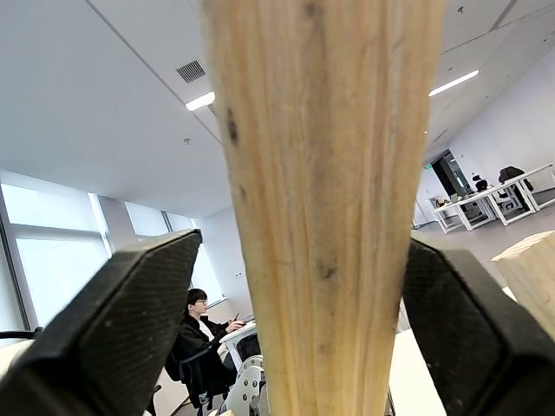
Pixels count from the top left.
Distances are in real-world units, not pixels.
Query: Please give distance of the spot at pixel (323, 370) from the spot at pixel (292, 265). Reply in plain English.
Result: Somewhere around 36 mm.
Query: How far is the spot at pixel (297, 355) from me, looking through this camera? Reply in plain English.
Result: The camera is 78 mm from the spot at pixel (297, 355).
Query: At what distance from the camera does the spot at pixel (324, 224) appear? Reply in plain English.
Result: 63 mm from the camera.
